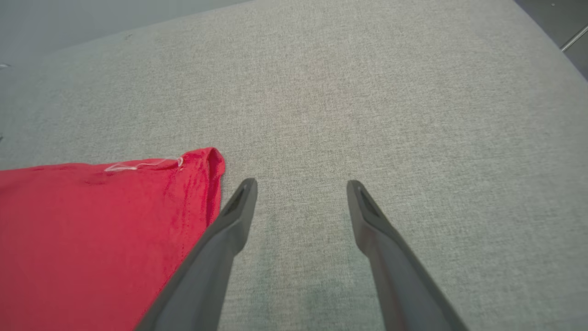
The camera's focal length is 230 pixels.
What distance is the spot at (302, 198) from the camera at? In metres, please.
0.15 m
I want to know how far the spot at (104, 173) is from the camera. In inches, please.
7 in
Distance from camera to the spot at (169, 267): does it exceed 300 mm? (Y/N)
N
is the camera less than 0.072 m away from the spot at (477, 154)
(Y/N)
N
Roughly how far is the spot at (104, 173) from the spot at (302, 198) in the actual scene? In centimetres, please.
16 cm
